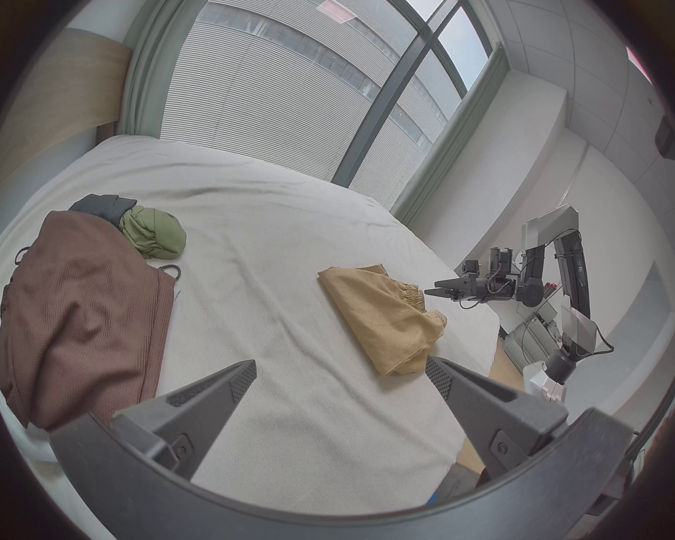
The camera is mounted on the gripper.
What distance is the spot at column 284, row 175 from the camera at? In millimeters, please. approximately 897 millimetres
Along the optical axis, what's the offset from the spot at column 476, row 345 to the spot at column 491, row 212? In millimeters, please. approximately 999 millimetres
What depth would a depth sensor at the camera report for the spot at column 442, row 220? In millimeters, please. approximately 1858 millimetres
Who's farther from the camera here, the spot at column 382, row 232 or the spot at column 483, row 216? the spot at column 483, row 216
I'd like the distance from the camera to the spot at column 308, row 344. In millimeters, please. approximately 257 millimetres
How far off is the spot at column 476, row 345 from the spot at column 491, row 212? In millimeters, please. approximately 1736 millimetres
